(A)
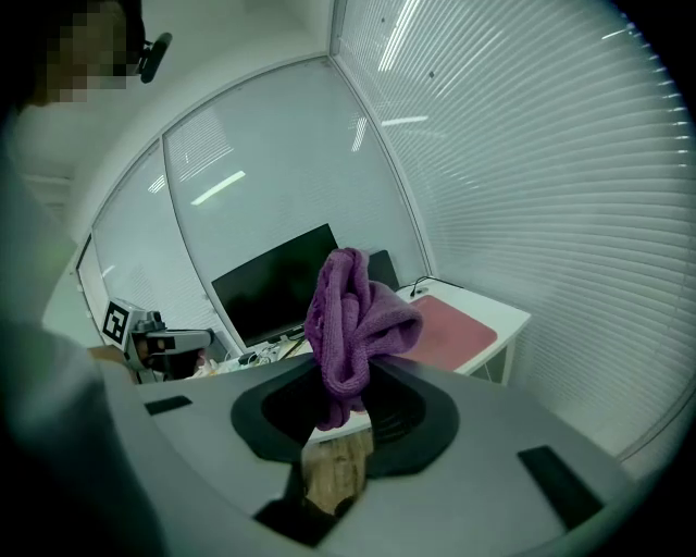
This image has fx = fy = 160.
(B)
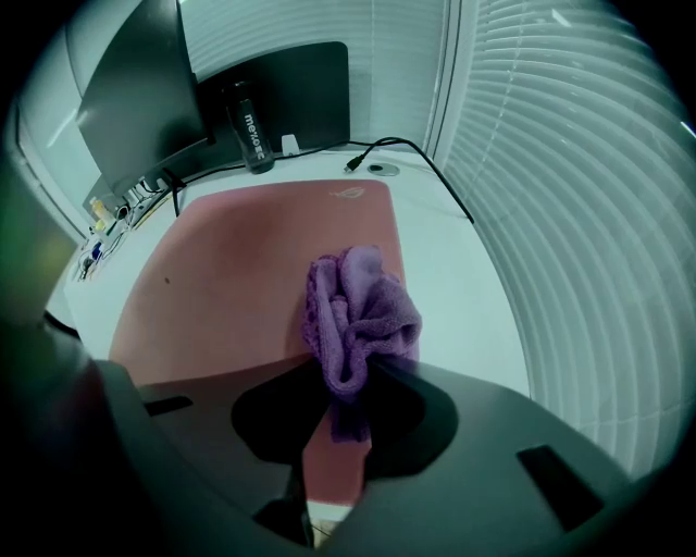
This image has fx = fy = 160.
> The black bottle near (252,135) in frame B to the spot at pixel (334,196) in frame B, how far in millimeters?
236 millimeters
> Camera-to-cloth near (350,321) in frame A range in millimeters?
100 millimeters
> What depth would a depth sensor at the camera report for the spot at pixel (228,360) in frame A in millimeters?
845 millimeters
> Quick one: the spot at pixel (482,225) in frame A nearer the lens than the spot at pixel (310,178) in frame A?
yes
